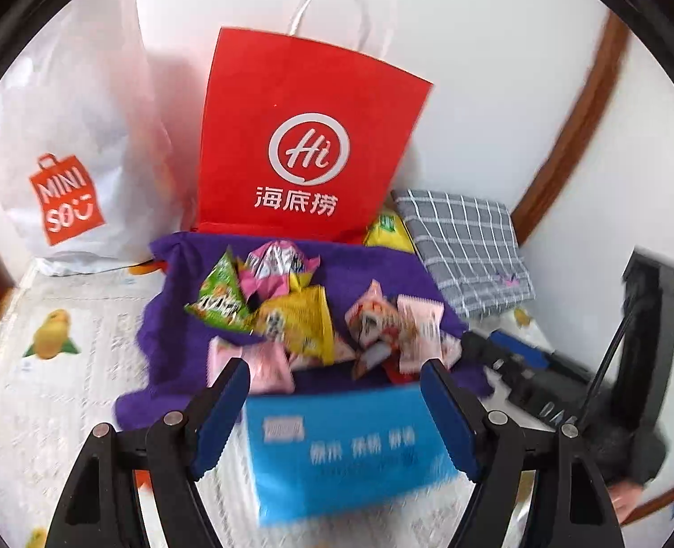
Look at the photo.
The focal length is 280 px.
Find the depth of pixel 319,399.

17.8cm

Is pixel 386,396 less than 50cm out from the lens?

yes

Which sits in front relative to the camera, pixel 519,296 or pixel 341,523?

pixel 341,523

